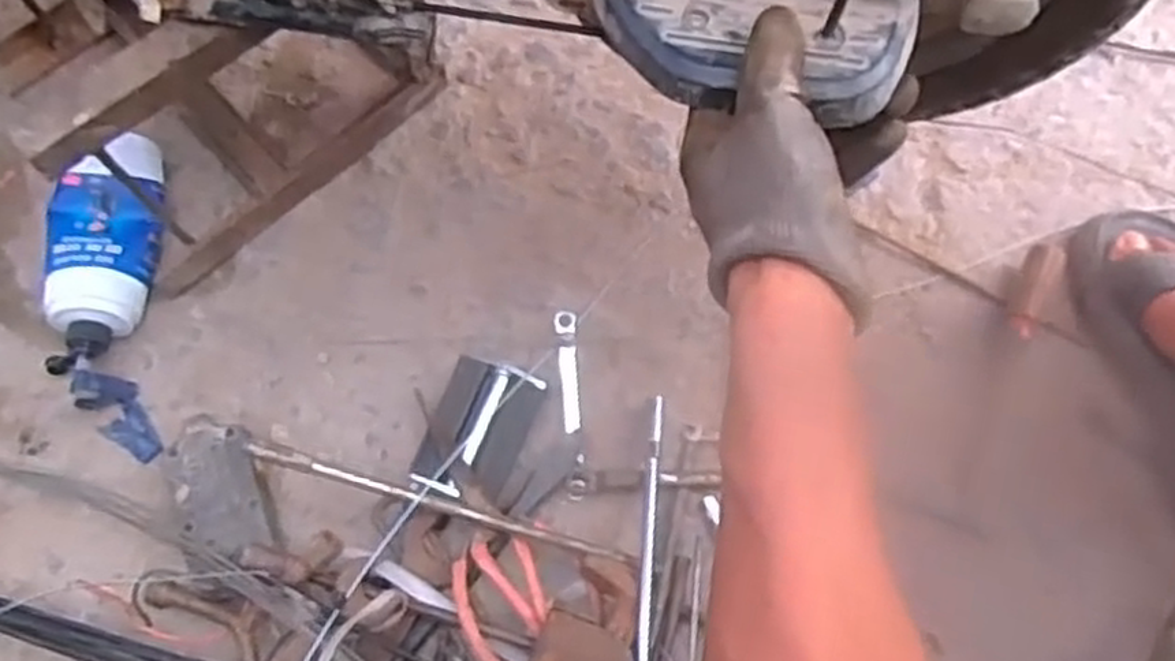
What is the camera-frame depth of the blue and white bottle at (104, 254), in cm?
75.4
